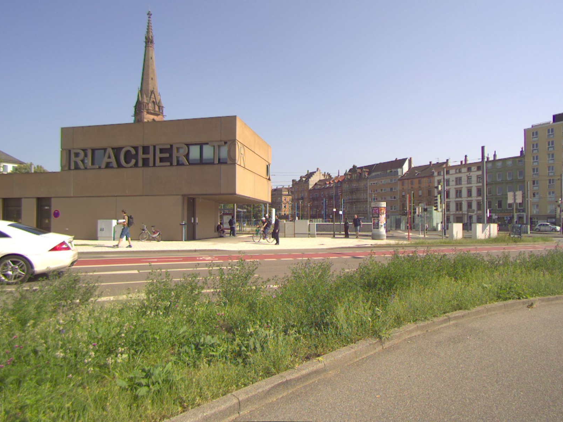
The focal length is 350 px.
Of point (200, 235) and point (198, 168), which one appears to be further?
point (200, 235)

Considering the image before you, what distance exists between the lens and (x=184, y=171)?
21868mm

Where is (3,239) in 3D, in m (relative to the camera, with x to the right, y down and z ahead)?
(-6.17, 0.60, 7.60)

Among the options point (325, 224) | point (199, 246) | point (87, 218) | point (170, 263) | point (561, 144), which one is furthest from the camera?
point (561, 144)

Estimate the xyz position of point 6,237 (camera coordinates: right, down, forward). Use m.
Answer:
(-6.11, 0.57, 7.62)

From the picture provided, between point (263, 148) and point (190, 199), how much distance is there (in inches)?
315

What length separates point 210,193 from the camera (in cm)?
2257

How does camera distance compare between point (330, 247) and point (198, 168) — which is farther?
point (198, 168)

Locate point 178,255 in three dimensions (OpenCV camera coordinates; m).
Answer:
(-3.92, 1.60, 13.06)

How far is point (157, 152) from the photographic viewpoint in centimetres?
2231

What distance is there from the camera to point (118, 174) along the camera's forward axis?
22845 millimetres

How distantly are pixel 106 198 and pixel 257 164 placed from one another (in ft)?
35.0

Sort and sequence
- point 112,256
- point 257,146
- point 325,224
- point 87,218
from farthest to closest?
point 325,224 > point 257,146 > point 87,218 > point 112,256

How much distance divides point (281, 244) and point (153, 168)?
9732 millimetres

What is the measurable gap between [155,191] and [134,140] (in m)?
3.61

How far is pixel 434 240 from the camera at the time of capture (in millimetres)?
21694

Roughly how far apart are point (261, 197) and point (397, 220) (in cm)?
4905

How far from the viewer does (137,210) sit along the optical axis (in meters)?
22.5

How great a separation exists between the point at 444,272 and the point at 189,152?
18195 mm

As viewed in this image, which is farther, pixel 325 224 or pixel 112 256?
pixel 325 224

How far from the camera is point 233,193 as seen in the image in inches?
880

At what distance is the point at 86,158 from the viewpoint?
919 inches

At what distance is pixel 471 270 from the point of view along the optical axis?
701 cm
